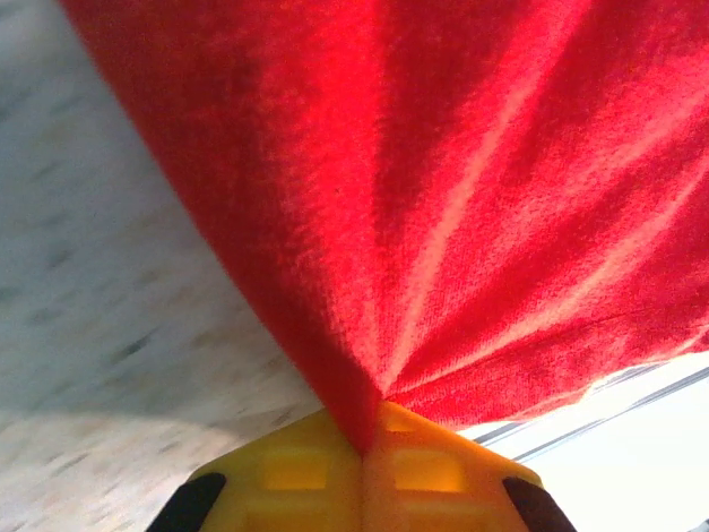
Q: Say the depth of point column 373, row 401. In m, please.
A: approx. 0.083m
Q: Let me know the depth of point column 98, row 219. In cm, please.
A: approx. 5.2cm
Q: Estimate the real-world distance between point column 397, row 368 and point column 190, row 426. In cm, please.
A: approx. 4.0cm
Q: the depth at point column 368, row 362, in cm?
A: approx. 7.9cm
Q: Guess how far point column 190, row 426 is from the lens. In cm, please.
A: approx. 8.1cm
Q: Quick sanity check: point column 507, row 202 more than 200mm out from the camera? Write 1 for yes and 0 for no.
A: 0
